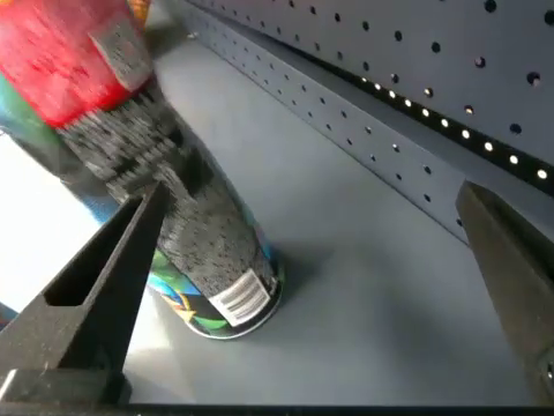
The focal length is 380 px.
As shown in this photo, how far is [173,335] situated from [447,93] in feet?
0.685

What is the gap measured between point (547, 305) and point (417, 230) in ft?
0.517

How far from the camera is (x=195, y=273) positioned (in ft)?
0.544

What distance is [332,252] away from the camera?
9.40 inches

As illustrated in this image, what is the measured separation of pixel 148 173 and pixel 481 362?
0.580ft

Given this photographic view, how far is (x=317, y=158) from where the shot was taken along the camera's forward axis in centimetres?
29.3

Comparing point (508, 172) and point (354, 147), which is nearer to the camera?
point (508, 172)

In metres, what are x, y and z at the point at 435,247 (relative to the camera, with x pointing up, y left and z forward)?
(-0.023, -0.093, 0.222)

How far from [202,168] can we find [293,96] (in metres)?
0.186

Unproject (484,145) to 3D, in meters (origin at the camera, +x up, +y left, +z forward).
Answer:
(0.032, -0.106, 0.192)

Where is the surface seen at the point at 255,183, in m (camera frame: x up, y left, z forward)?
(0.019, 0.017, 0.295)

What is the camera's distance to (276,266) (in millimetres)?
228

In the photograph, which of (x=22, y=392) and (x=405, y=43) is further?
(x=405, y=43)

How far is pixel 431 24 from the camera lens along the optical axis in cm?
18.4

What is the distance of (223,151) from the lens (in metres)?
0.329

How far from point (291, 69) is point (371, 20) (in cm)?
9.0

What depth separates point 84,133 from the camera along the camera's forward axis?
0.121 metres

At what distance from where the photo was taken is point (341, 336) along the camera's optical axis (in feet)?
0.676

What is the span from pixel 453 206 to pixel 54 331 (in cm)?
19.8

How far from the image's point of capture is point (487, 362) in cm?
18.2

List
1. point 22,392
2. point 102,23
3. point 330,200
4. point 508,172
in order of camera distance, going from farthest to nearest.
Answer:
point 330,200
point 508,172
point 102,23
point 22,392

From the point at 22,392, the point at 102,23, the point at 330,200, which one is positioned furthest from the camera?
the point at 330,200

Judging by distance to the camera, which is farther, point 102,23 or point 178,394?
point 178,394
